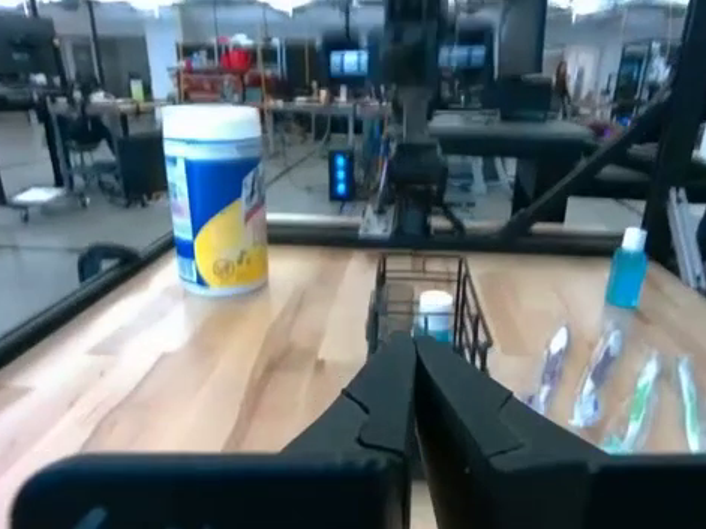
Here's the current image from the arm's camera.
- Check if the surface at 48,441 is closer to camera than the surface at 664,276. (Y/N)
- Y
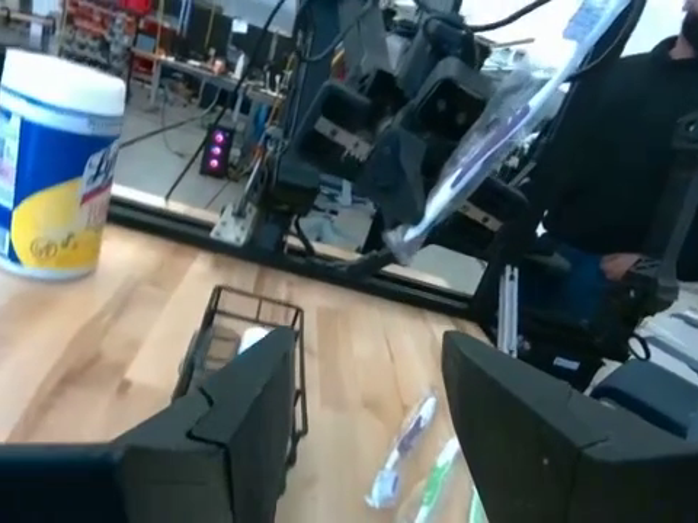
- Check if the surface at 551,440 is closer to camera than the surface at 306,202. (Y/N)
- Y
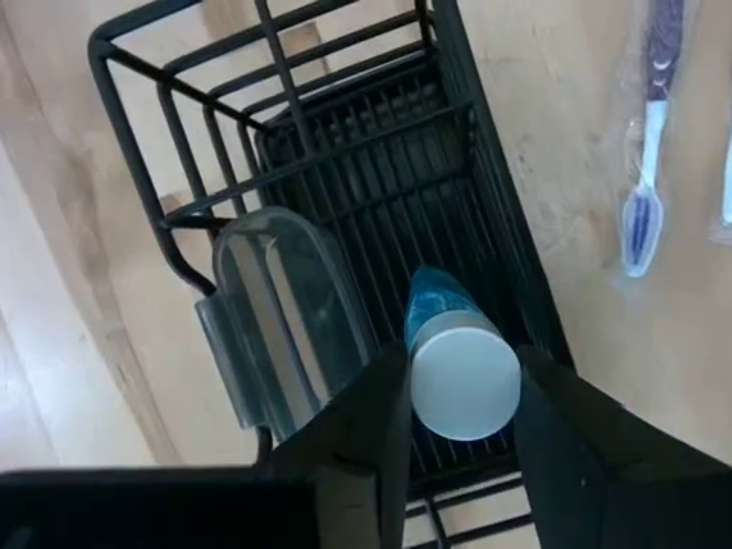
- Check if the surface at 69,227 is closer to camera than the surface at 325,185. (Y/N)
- N
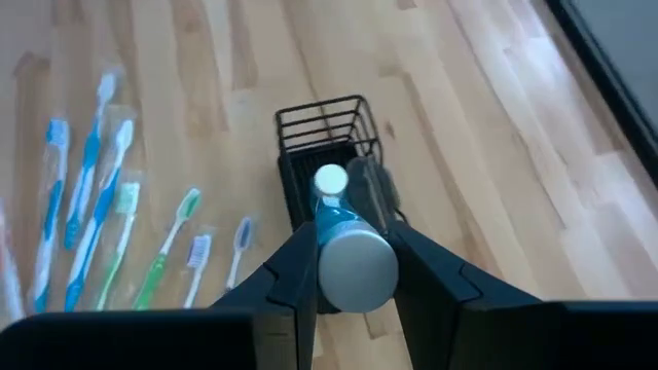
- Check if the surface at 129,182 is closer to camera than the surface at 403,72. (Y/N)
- Y
